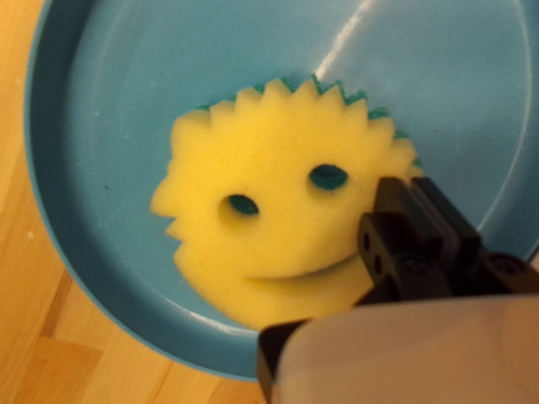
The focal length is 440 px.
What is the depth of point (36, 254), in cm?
21.2
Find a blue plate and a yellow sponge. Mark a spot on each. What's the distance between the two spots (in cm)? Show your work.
Blue plate: pixel (96, 184), depth ≈ 19.9 cm
Yellow sponge: pixel (268, 208), depth ≈ 16.0 cm
Offset in the image plane ≈ 7.6 cm
Depth offset = 19.9 − 16.0 = 3.9 cm
Total distance = √(offset in the image plane² + depth offset²) = √(7.6² + 3.9²) = 8.5 cm
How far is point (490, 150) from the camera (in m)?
0.22
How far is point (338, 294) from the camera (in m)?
0.17
